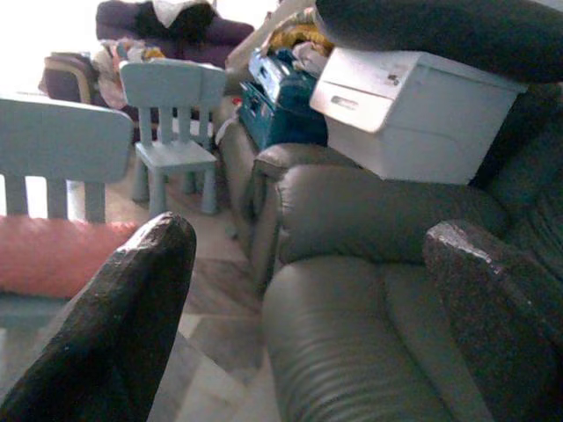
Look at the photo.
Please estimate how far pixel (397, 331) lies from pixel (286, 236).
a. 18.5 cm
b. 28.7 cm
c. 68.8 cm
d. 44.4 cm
b. 28.7 cm
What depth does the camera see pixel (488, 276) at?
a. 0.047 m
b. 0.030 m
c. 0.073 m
c. 0.073 m
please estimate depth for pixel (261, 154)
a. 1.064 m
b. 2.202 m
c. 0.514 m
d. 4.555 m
a. 1.064 m
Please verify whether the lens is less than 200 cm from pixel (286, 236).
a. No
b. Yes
b. Yes
